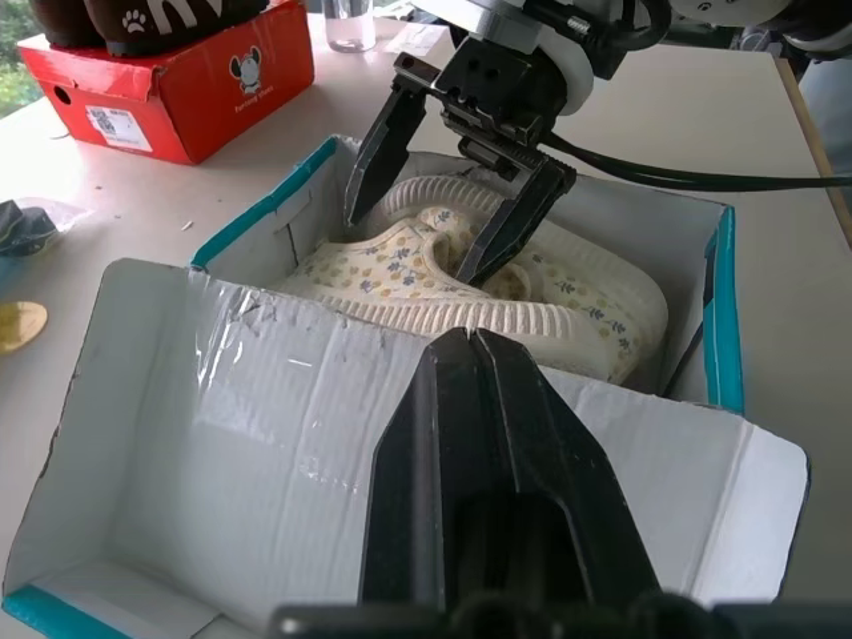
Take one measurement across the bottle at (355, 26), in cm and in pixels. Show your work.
Physical size: about 6.0 cm
Edges: (326, 26), (374, 26)
Apparent size = 374 - 326 = 48 px
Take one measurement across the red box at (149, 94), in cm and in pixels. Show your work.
Physical size: about 25.1 cm
Edges: (55, 108), (313, 70)
Apparent size = sqrt((313 - 55)^2 + (108 - 70)^2) = 261 px
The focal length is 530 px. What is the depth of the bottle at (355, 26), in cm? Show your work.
Depth = focal length * physical size / apparent size = 530 * 6.0 / 48 = 66.2 cm
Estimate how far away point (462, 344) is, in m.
0.085
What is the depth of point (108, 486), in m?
0.226
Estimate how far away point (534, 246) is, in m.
0.268
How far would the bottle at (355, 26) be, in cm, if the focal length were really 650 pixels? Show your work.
Depth = focal length * physical size / apparent size = 650 * 6.0 / 48 = 81.2 cm
